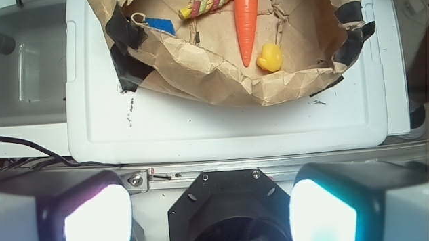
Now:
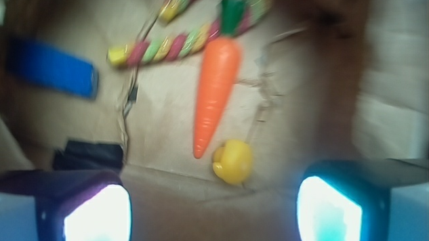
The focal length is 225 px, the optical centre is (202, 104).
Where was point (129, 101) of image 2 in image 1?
[196, 43]
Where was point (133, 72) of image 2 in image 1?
[194, 23]
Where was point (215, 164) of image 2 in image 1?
[261, 59]
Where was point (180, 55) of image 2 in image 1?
[220, 4]
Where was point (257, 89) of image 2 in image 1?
[272, 14]
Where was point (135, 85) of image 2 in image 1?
[197, 31]
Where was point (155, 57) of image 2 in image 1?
[206, 8]
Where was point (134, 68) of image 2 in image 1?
[194, 20]
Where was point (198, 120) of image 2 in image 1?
[241, 39]
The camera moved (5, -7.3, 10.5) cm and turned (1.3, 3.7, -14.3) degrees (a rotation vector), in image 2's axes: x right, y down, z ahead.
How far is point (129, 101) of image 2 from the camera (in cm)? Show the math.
In image 1: (196, 43)
Lens distortion: small
Corrected for the turn = (196, 43) rotated by (-1.3, -3.7, 14.3) degrees = (196, 47)
Shift in x = 196 - 129 = 67 px
Pixels from centre = 196 - 202 = -6 px
Depth = (focal length * move right - pixels from centre * move ahead) / shift = (225 * 5 - (-6) * 10.5) / 67 = (1125 - (-63)) / 67 = 1188 / 67 = 17.7 cm
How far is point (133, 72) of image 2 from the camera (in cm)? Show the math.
In image 1: (194, 23)
Lens distortion: small
Corrected for the turn = (194, 23) rotated by (-1.3, -3.7, 14.3) degrees = (199, 27)
Shift in x = 199 - 133 = 66 px
Pixels from centre = 199 - 202 = -3 px
Depth = (focal length * move right - pixels from centre * move ahead) / shift = (225 * 5 - (-3) * 10.5) / 66 = (1125 - (-31.5)) / 66 = 1156.5 / 66 = 17.5 cm
